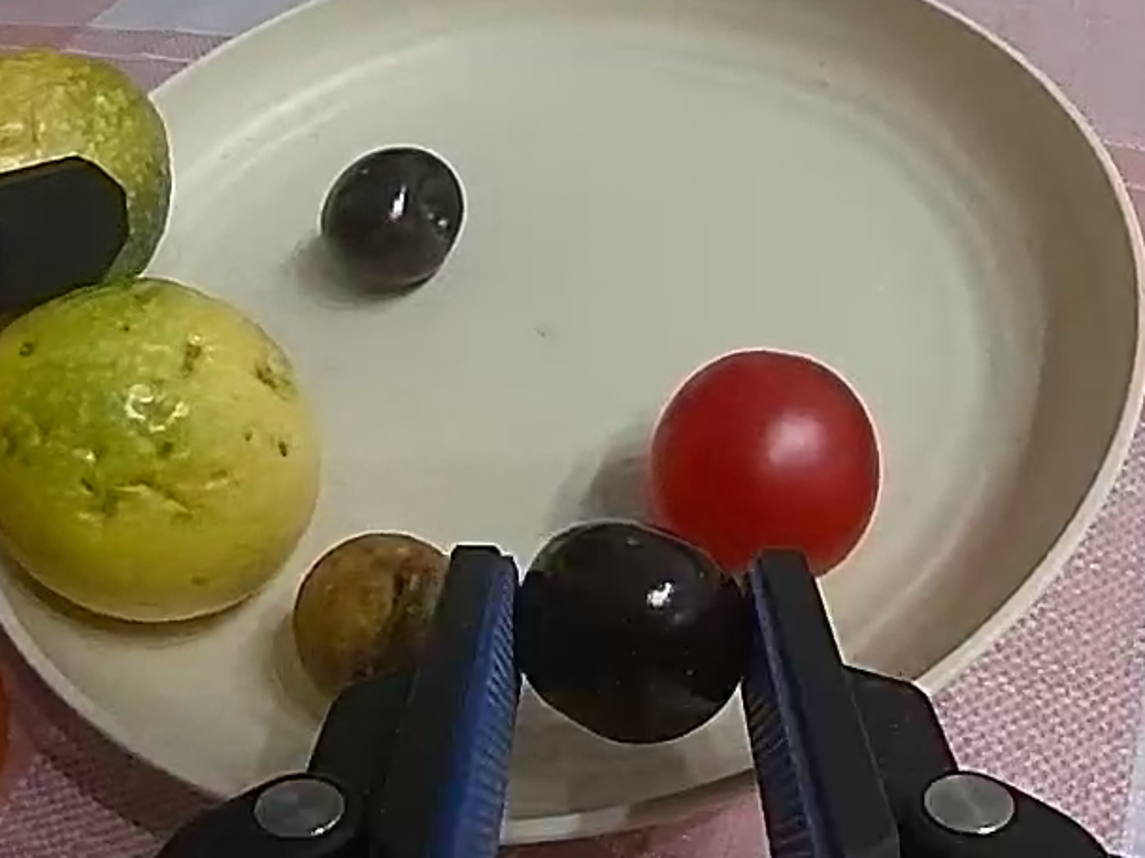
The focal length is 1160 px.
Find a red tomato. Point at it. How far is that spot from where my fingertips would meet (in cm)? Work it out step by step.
Where the fingertips would meet: at (630, 621), depth ≈ 12.9 cm
Red tomato: at (764, 457), depth ≈ 13.8 cm
Ahead = object depth - fingertip depth = 13.8 - 12.9 = 0.9 cm
Right of the fingertips ≈ 1.6 cm
Down from the fingertips ≈ -1.8 cm
Total distance = √(ahead² + right² + down²) = √(0.9² + 1.6² + (-1.8)²) = 2.6 cm
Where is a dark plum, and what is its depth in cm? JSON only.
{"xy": [632, 630], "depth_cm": 11.1}
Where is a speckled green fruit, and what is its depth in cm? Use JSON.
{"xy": [136, 447], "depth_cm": 13.0}
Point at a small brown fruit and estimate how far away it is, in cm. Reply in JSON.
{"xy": [372, 608], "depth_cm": 13.0}
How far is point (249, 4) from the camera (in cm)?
29.5
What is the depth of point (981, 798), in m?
0.077
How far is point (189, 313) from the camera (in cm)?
14.2
